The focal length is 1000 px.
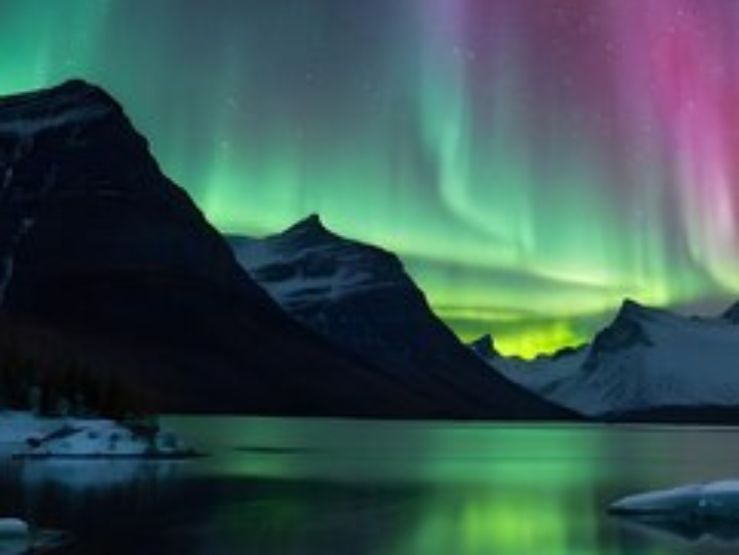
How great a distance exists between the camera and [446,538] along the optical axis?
32.8m

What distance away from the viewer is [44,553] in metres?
28.3

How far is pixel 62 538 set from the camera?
31858mm

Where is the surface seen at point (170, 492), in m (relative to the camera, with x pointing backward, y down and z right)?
(-52.48, 10.81, -9.50)

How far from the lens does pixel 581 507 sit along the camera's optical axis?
4429 cm

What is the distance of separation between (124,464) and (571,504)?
135 feet

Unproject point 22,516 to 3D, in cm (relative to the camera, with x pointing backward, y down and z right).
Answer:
(-3910, 874, -1208)

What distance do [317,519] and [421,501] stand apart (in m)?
10.4

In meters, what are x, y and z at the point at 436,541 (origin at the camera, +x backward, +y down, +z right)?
(-31.92, 8.50, 2.24)

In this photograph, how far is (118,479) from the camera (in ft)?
199

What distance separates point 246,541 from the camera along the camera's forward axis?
32.0 meters

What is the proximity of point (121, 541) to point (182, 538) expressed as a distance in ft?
6.17

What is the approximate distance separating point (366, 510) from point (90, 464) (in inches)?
1535

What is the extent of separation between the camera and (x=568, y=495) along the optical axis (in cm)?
5218

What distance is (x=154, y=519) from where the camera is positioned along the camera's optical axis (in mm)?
38786

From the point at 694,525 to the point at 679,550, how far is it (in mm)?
7221

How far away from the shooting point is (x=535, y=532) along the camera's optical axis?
34476 millimetres
